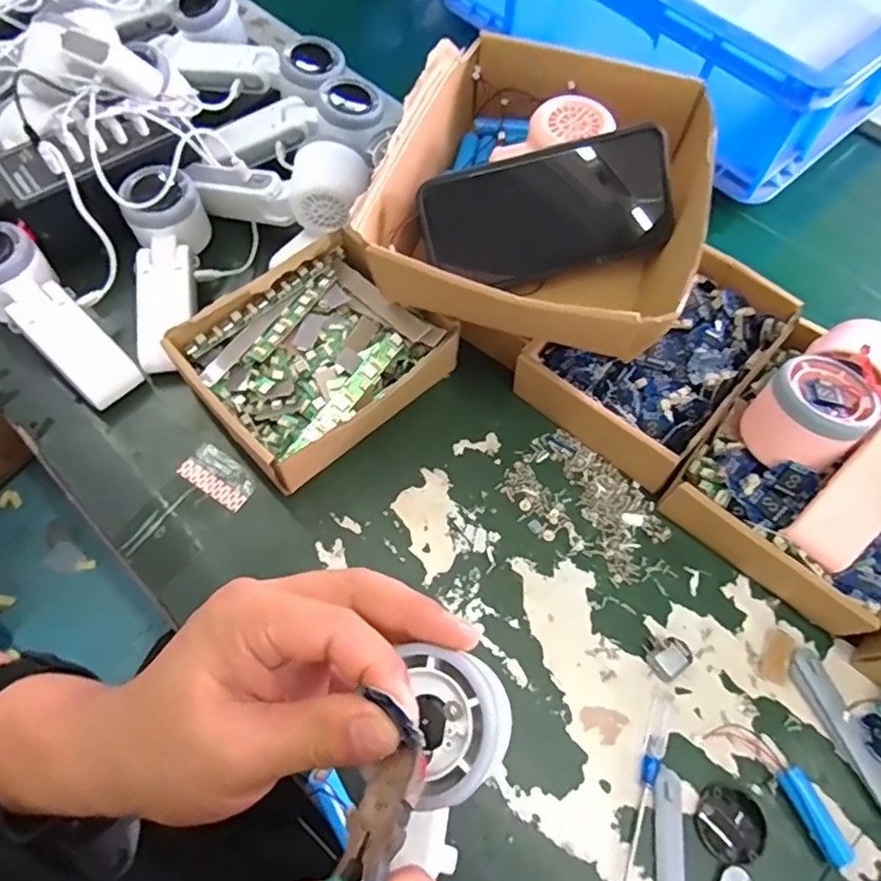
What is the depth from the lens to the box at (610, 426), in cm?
45.3
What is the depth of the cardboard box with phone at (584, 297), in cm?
44.5
